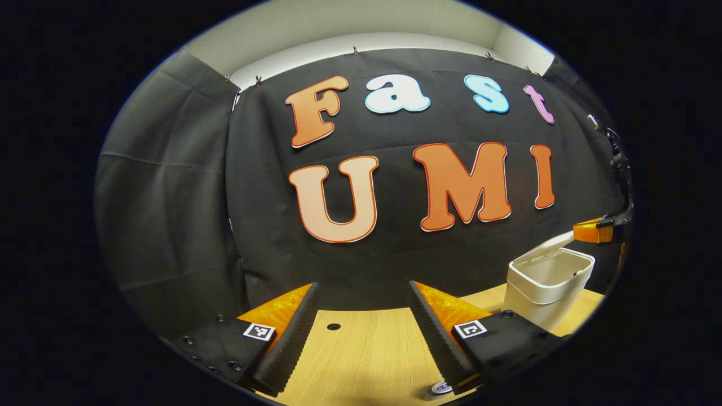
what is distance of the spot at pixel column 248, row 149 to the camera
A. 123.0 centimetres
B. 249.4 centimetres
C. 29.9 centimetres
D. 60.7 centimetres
D. 60.7 centimetres
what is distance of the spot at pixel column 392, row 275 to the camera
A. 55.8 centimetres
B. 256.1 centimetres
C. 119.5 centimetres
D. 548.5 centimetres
A. 55.8 centimetres
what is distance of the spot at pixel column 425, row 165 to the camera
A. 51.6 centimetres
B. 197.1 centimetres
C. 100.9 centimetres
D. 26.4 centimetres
A. 51.6 centimetres
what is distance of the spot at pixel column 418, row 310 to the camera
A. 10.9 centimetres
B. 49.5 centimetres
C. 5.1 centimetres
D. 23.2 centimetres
A. 10.9 centimetres
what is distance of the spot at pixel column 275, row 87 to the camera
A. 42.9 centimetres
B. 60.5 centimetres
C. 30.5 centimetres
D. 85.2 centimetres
B. 60.5 centimetres
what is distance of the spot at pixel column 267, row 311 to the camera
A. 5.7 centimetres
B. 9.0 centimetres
B. 9.0 centimetres
